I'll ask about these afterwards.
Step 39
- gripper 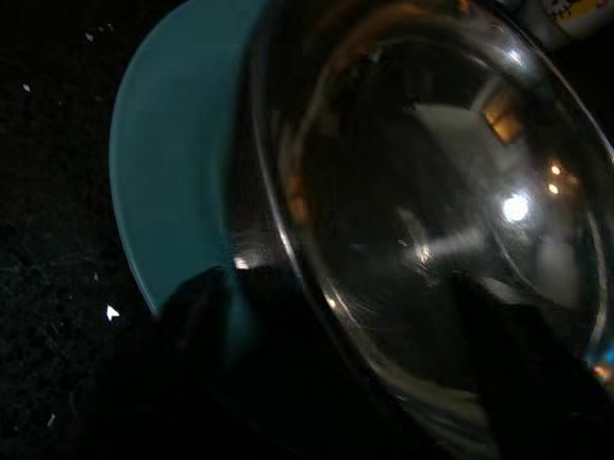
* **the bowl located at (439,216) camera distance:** 15.8cm
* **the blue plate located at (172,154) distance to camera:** 11.4cm
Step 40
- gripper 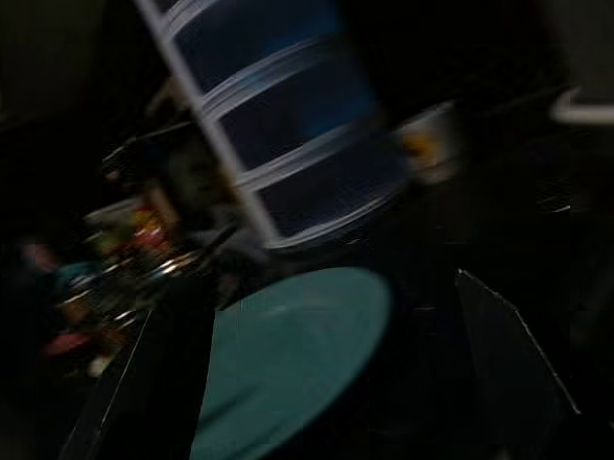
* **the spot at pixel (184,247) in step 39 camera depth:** 10.6cm
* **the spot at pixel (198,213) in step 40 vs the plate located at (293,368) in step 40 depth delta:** 60.1cm
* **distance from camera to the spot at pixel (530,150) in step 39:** 18.4cm
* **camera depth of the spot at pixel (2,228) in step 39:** 11.2cm
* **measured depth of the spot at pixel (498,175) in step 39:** 18.1cm
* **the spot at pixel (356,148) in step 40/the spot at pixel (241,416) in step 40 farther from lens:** the spot at pixel (356,148) in step 40
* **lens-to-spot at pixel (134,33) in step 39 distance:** 15.8cm
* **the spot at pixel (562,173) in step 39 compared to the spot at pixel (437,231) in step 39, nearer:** the spot at pixel (437,231) in step 39
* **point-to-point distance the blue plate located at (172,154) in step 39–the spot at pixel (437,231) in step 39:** 9.5cm
